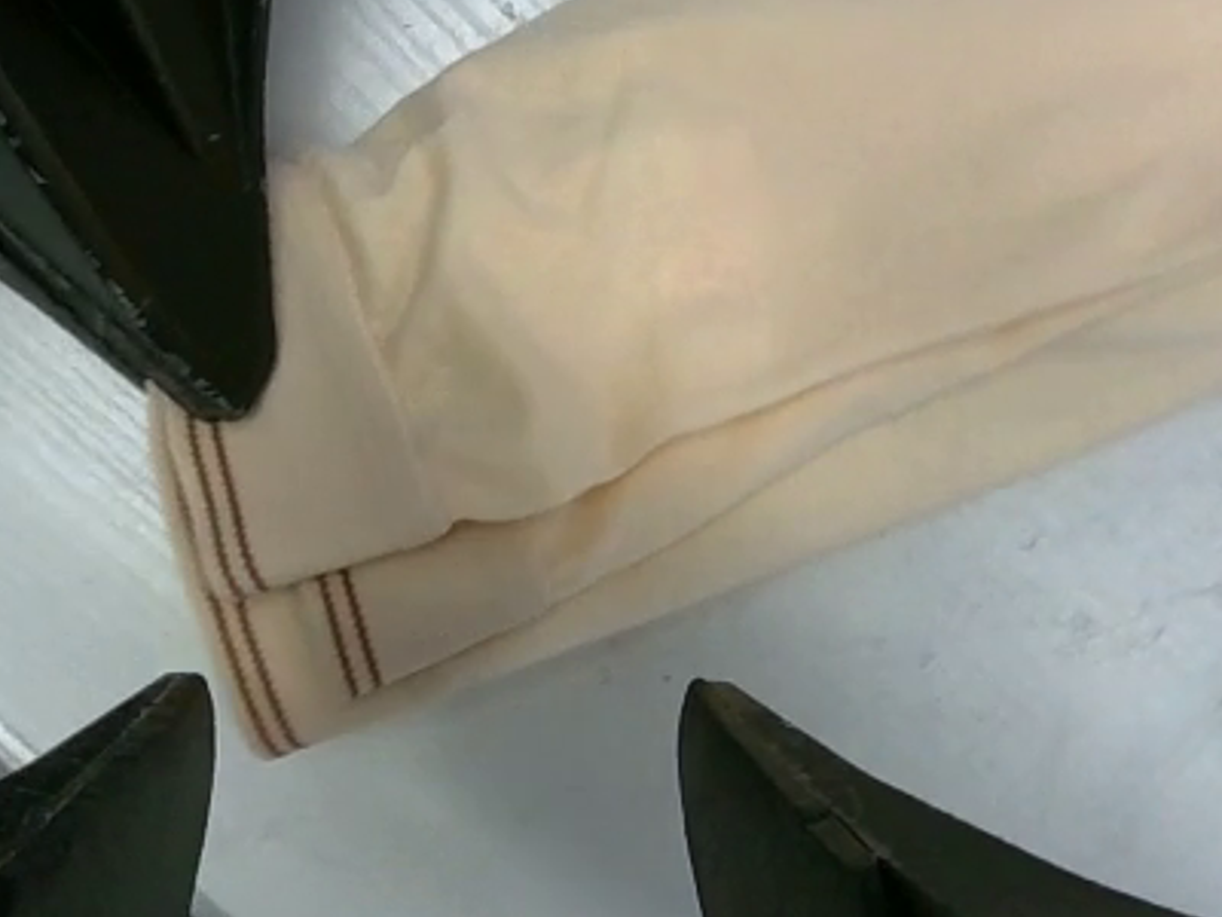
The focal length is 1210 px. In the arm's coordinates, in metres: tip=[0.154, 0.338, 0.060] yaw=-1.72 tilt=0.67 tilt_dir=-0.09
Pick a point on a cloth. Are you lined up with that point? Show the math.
Cloth: at (1006, 132)
Spot straight below the gripper: (438, 600)
Error right in the picture ≈ 0.084 m
Error up in the picture ≈ 0.072 m
Picture right, in the arm's axes = (cos(yaw), sin(yaw)) = (cos(-1.72), sin(-1.72)) = (-0.149, -0.989)
Picture up, in the arm's axes = (-sin(yaw), cos(yaw)) = (0.989, -0.149)
Move = error right × picture right + error up × picture up = 0.084 × (-0.149, -0.989) + 0.072 × (0.989, -0.149) = (0.059, -0.094) m
Goal = tip + move = (0.154, 0.338) + (0.059, -0.094) = (0.213, 0.244) m
Length of the move = √(0.059² + (-0.094)²) = 0.111 m
Lined up (within 0.02 m)? 0.111 ≥ 0.02, so no
